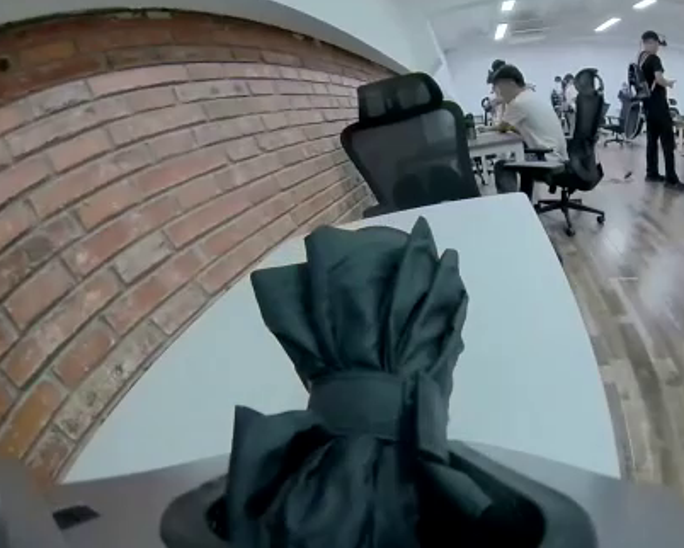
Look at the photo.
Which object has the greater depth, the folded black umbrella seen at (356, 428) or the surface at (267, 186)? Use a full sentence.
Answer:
Looking at the folded black umbrella seen at (356, 428) and the surface at (267, 186), the one further back is the surface at (267, 186).
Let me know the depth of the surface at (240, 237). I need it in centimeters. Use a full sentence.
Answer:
The camera sees the surface at (240, 237) at a depth of 61.9 cm.
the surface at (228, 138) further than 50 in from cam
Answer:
No
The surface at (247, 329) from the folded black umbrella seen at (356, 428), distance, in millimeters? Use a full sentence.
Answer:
The distance of the surface at (247, 329) from the folded black umbrella seen at (356, 428) is about 339 mm.
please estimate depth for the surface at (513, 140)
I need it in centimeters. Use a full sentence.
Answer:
The surface at (513, 140) has a depth from the camera of 119.0 cm.
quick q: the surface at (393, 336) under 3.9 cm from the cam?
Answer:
No
